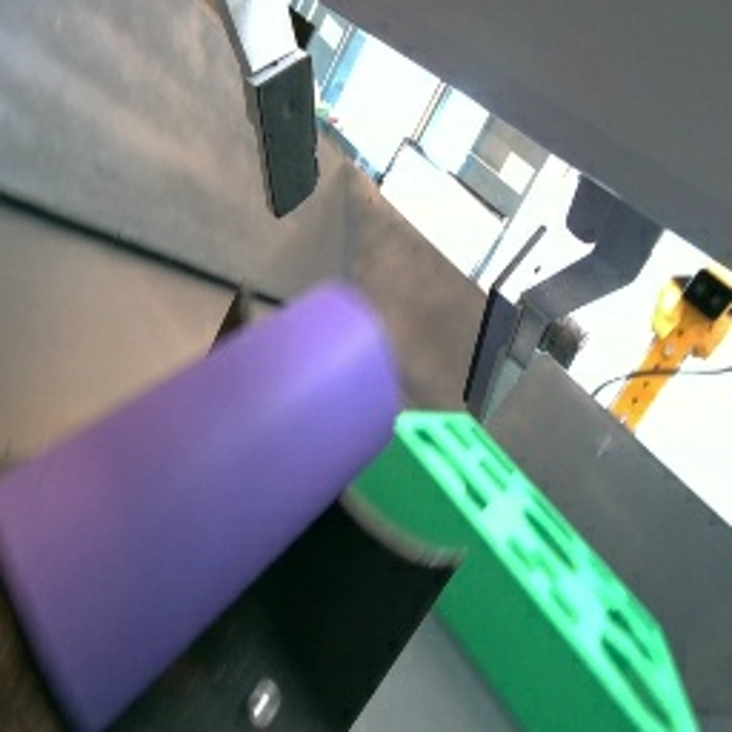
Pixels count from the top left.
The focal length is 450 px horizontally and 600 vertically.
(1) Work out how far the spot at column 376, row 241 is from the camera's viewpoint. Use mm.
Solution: Seen from the camera, the spot at column 376, row 241 lies at a depth of 650 mm.
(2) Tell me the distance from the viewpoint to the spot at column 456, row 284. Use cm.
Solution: Looking through the camera, the spot at column 456, row 284 is about 60.0 cm away.
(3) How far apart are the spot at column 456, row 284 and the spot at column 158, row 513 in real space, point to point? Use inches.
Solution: A string stretched from the spot at column 456, row 284 to the spot at column 158, row 513 would measure 21.5 in.
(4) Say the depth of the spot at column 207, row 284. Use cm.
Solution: The range from the camera to the spot at column 207, row 284 is 39.3 cm.
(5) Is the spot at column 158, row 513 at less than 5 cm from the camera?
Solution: No.
